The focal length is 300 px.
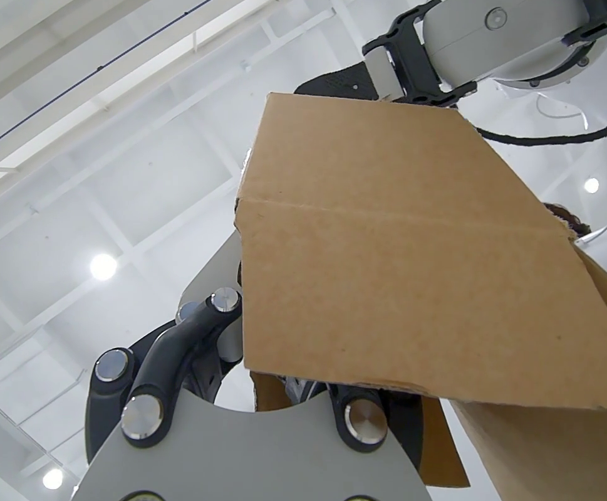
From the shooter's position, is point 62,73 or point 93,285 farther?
point 93,285

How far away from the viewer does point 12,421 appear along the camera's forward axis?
3780 mm

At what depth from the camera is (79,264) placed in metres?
3.733

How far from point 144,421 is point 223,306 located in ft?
0.110

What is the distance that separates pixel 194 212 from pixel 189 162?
66.2 cm

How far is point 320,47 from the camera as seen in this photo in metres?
3.444

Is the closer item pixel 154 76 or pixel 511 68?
pixel 511 68

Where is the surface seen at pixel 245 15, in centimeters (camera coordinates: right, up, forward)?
(-66.8, 271.2, 311.3)

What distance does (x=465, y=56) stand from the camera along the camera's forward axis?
0.121 meters

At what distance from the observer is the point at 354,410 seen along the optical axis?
0.066 metres

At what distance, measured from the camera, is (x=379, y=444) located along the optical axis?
0.209ft

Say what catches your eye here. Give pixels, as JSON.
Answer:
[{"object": "carton", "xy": [383, 265]}]

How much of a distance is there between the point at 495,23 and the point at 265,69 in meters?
3.972

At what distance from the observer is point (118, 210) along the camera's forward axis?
3.688m

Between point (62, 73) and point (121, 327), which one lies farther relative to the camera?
point (121, 327)

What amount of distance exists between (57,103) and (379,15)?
3717 millimetres

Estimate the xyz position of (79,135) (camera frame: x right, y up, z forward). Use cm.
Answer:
(-263.6, 131.1, 311.0)

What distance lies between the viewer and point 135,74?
2865 mm
